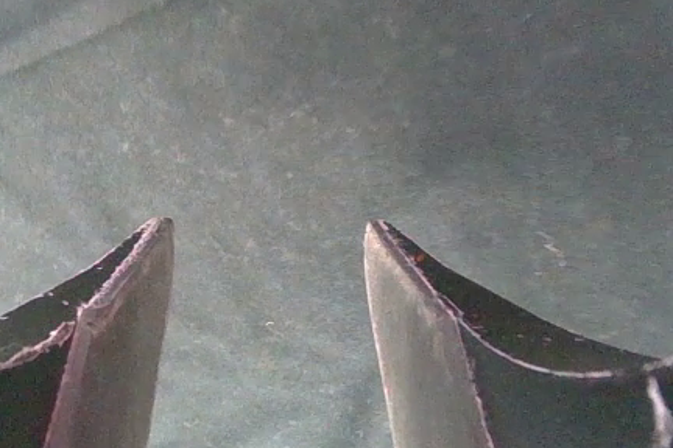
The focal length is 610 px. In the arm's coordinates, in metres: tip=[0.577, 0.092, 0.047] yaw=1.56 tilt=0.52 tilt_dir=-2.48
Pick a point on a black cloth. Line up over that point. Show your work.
Black cloth: pixel (270, 13)
Spot straight below the gripper: (305, 175)
Offset right in the image ≈ -0.009 m
Offset up in the image ≈ 0.046 m
Image right, in the arm's axes = (cos(yaw), sin(yaw)) = (cos(1.56), sin(1.56)) = (0.011, 1.000)
Image up, in the arm's axes = (-sin(yaw), cos(yaw)) = (-1.000, 0.011)
Move = offset right × image right + offset up × image up = -0.009 × (0.011, 1.000) + 0.046 × (-1.000, 0.011) = (-0.046, -0.008) m
Goal = tip + move = (0.577, 0.092) + (-0.046, -0.008) = (0.531, 0.084) m
Distance to move = √((-0.046)² + (-0.008)²) = 0.047 m
Lined up before moving (within 0.02 m)? 0.047 ≥ 0.02, so no
